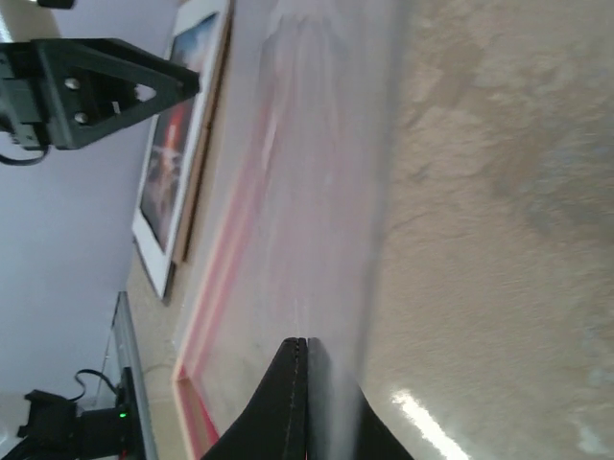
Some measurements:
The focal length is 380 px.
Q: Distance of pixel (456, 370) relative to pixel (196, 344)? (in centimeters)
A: Around 26.2cm.
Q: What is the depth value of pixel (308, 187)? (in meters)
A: That's 0.240m.
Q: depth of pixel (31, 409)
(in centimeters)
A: Approximately 46.2cm.
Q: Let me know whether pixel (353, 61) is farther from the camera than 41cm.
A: No.
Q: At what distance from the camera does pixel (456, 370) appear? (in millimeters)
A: I'd say 142mm.
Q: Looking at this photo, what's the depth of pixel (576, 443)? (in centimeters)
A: Looks like 10.9cm.
